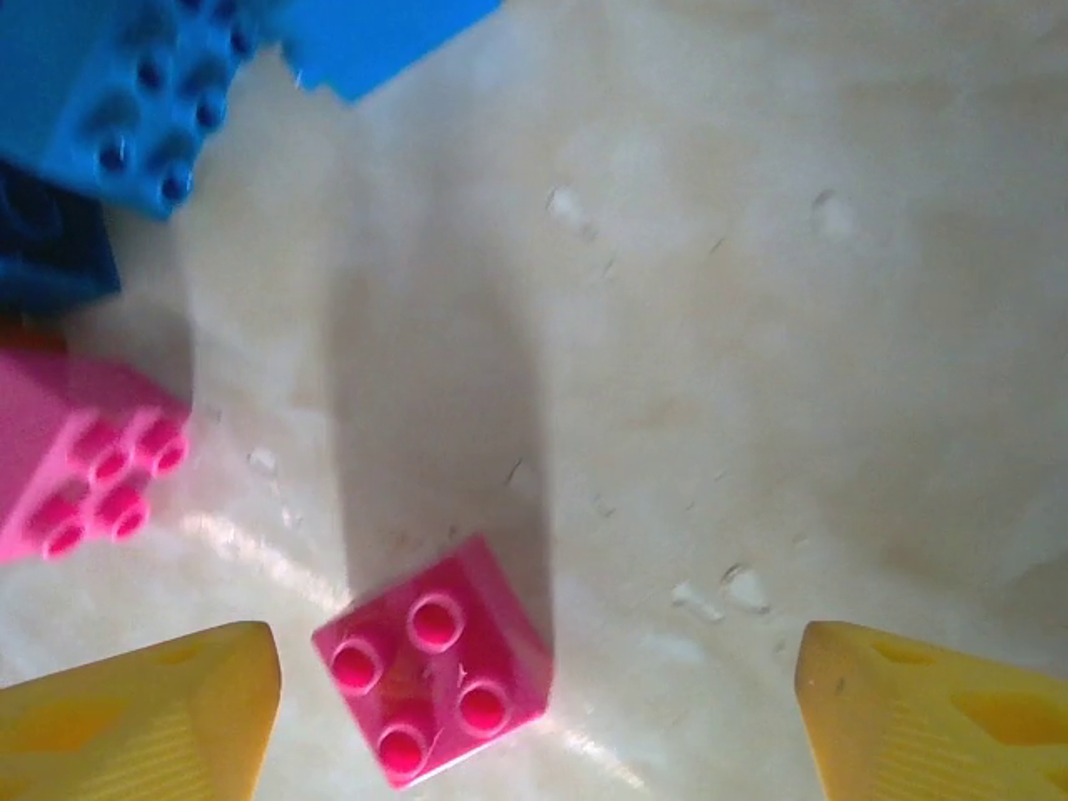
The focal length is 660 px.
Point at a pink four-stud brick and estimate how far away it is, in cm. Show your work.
Position in the image: (439, 666)
Opposite edges: (352, 712), (525, 615)
Apparent span = √((525 − 352)² + (712 − 615)²) = 198 px
Real span ≈ 3.5 cm
Depth = focal length × real span / apparent span = 660 × 3.5 / 198 = 11.7 cm
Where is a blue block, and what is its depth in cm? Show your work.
Position in the image: (57, 262)
Opposite edges: (60, 191), (60, 311)
Apparent span = 311 − 191 = 120 px
Real span ≈ 2.4 cm
Depth = focal length × real span / apparent span = 660 × 2.4 / 120 = 13.2 cm
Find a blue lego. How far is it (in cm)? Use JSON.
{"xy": [351, 45], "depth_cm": 11.8}
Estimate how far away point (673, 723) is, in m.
0.127
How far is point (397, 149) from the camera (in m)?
0.133
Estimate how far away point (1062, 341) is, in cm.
11.9
